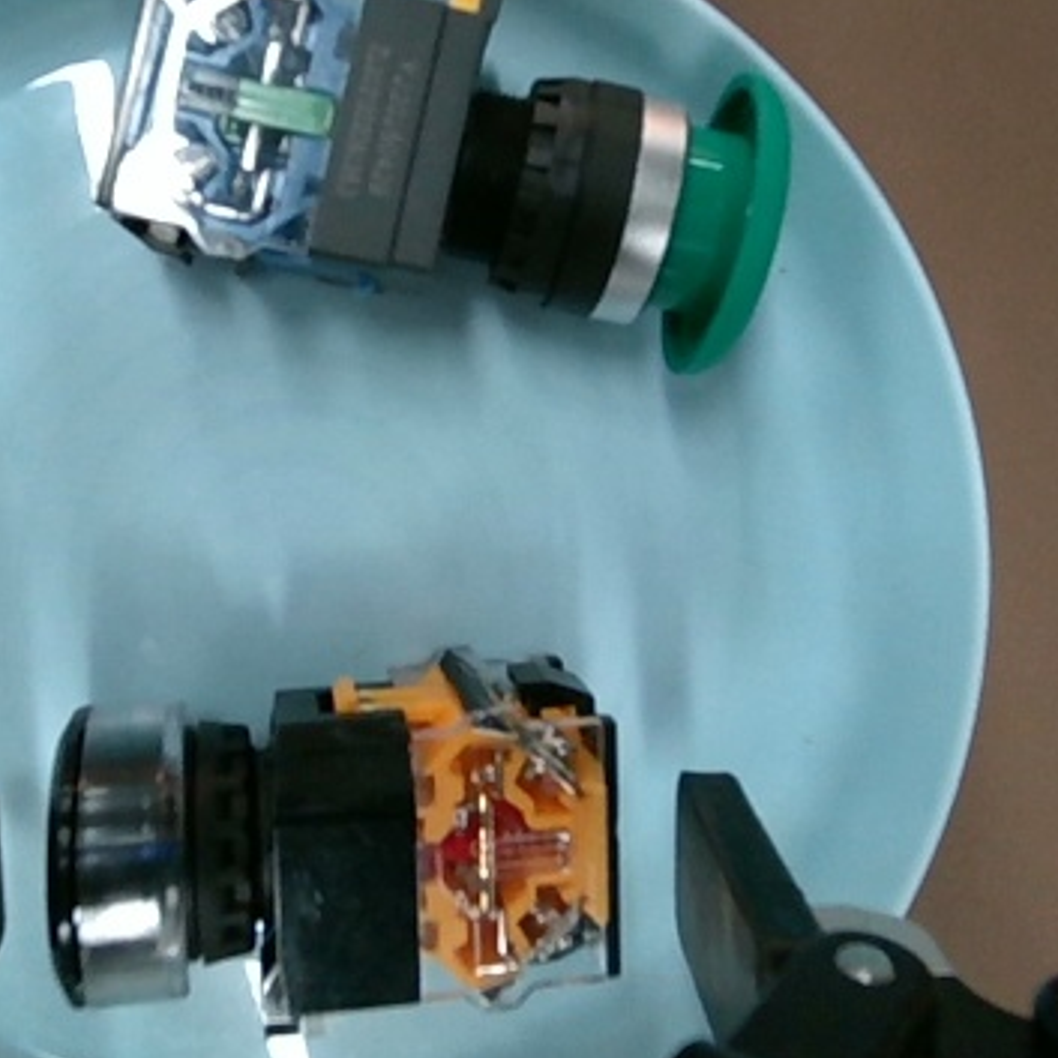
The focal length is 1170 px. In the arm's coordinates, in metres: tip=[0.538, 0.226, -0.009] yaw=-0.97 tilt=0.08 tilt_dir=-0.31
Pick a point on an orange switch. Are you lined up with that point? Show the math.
Orange switch: at (349, 861)
Spot straight below the gripper: (344, 803)
Offset right in the picture ≈ 0.000 m
Offset up in the picture ≈ 0.005 m (measured parallel to the ground, though from here the point appears below the landing spot)
Picture right, in the arm's axes = (cos(yaw), sin(yaw)) = (cos(-0.97), sin(-0.97)) = (0.565, -0.825)
Picture up, in the arm's axes = (-sin(yaw), cos(yaw)) = (0.825, 0.565)
Move = offset right × picture right + offset up × picture up = 0.000 × (0.565, -0.825) + 0.005 × (0.825, 0.565) = (0.004, 0.003) m
Goal = tip + move = (0.538, 0.226) + (0.004, 0.003) = (0.542, 0.229) m
Distance to move = √(0.004² + 0.003²) = 0.005 m
Lined up (within 0.02 m)? 0.005 < 0.02, so yes
